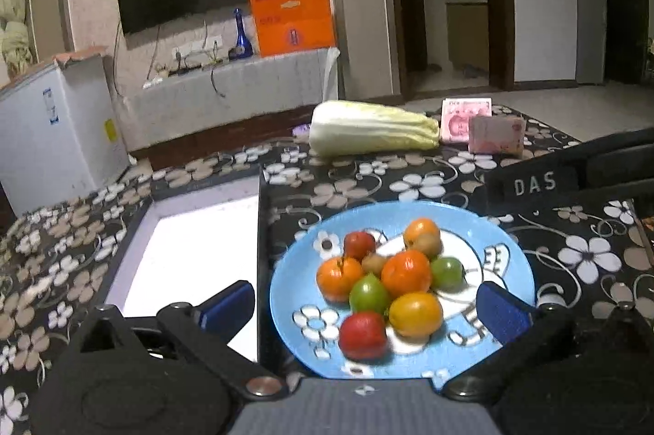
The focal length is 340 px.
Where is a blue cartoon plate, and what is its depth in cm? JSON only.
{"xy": [307, 323], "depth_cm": 25.2}
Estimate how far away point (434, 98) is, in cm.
252.6
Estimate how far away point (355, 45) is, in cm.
208.9
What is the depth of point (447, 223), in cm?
32.6
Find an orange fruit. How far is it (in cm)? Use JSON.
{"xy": [406, 273], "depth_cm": 25.4}
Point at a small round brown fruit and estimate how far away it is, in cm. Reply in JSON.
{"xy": [429, 244], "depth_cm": 28.5}
